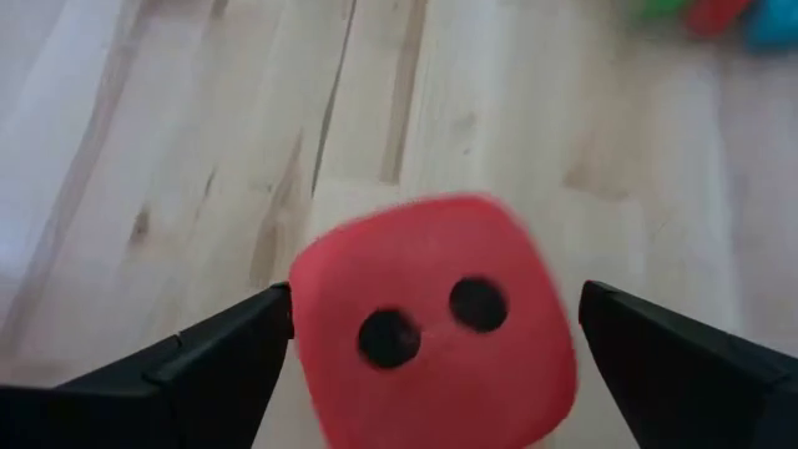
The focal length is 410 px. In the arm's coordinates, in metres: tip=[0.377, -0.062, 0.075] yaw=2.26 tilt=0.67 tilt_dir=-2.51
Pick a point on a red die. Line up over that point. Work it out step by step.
Red die: pixel (434, 337)
Spot straight below the gripper: (440, 298)
Offset right in the image ~ -0.003 m
Offset up in the image ~ -0.011 m
Image right, in the arm's axes = (cos(yaw), sin(yaw)) = (cos(2.26), sin(2.26)) = (-0.636, 0.772)
Image up, in the arm's axes = (-sin(yaw), cos(yaw)) = (-0.772, -0.636)
Move = offset right * image right + offset up * image up = -0.003 * (-0.636, 0.772) + (-0.011) * (-0.772, -0.636) = (0.010, 0.005) m
Target = tip + move = (0.377, -0.062) + (0.010, 0.005) = (0.387, -0.057) m
Length of the move = sqrt(0.010**2 + 0.005**2) = 0.011 m
Lined up before the move (within 0.02 m)? 0.011 < 0.02, so yes
